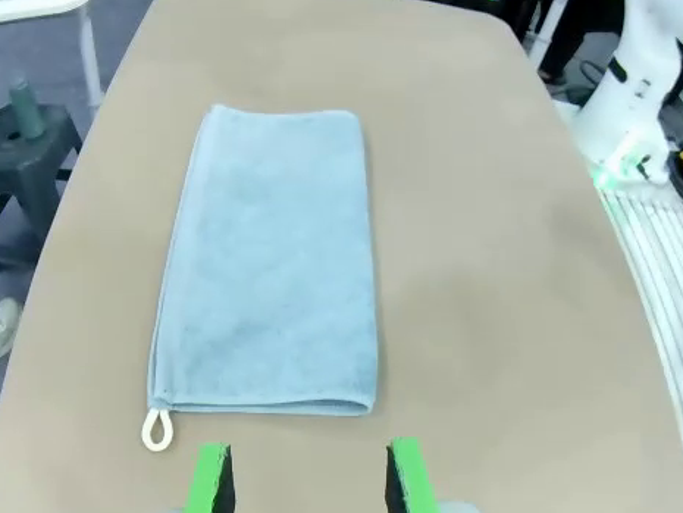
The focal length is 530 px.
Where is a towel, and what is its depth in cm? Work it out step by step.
Location: (268, 307)
Edges: (163, 276), (373, 284)
Apparent size = sqrt((373 - 163)^2 + (284 - 276)^2) = 210 px
Actual size ≈ 17.9 cm
Distance = focal length * actual size / apparent size = 530 * 17.9 / 210 = 45.2 cm
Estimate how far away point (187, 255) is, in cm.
45.1
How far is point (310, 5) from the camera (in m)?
0.730
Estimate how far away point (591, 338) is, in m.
0.458
